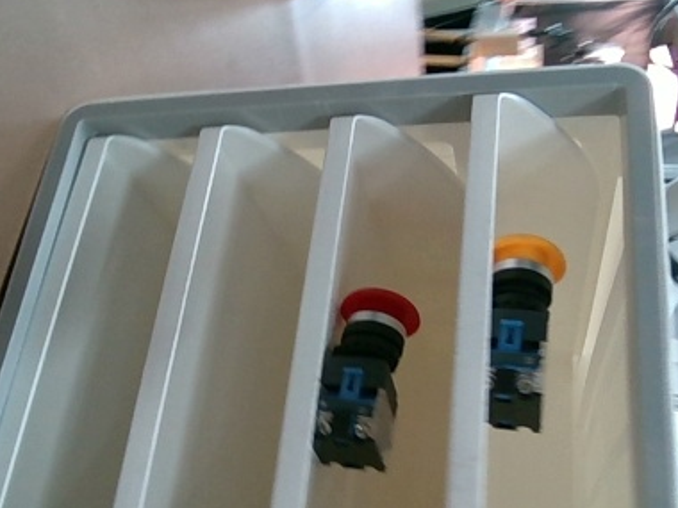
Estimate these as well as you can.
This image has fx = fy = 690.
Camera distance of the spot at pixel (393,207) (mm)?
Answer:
Around 361mm
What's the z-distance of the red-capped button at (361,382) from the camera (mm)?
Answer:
Around 291mm
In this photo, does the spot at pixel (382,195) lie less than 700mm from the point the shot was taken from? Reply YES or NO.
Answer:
YES
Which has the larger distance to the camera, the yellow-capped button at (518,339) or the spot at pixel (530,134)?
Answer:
The spot at pixel (530,134)
